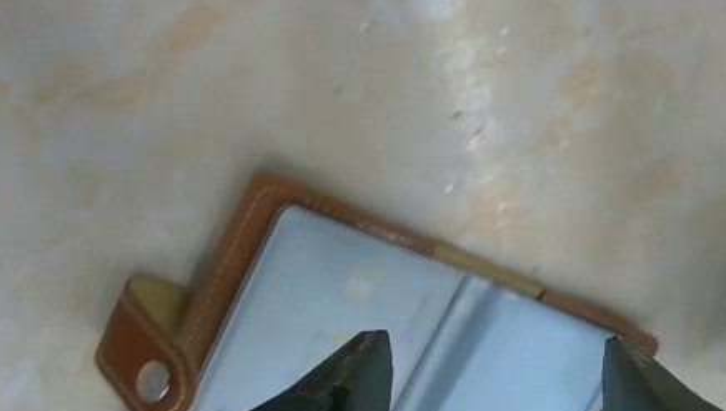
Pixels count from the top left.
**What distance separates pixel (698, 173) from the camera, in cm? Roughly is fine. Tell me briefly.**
Maybe 24 centimetres.

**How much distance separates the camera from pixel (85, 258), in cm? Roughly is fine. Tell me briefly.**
Looks like 20 centimetres.

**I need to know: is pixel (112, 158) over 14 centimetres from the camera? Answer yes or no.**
yes

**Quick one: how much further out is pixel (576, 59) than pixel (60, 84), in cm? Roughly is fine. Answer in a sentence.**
That's about 3 centimetres.

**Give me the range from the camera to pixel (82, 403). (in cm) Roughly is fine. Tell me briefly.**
Close to 21 centimetres.

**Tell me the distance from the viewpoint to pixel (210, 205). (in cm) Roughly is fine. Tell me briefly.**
20 centimetres from the camera.

